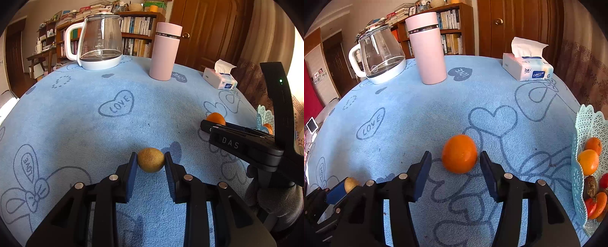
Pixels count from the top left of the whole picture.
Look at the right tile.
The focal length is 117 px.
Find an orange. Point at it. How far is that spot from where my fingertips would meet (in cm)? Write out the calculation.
Where the fingertips would meet: pixel (455, 156), depth ~ 12.9 cm
Orange: pixel (459, 153), depth ~ 10.7 cm
Forward = object depth - fingertip depth = 10.7 - 12.9 = -2.2 cm
Right of the fingertips ~ 0.3 cm
Down from the fingertips ~ -0.9 cm
Distance = sqrt(forward**2 + right**2 + down**2) = sqrt((-2.2)**2 + 0.3**2 + (-0.9)**2) = 2.4 cm
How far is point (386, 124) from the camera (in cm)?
18.1
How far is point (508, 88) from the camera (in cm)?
21.1
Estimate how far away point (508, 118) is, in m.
0.16
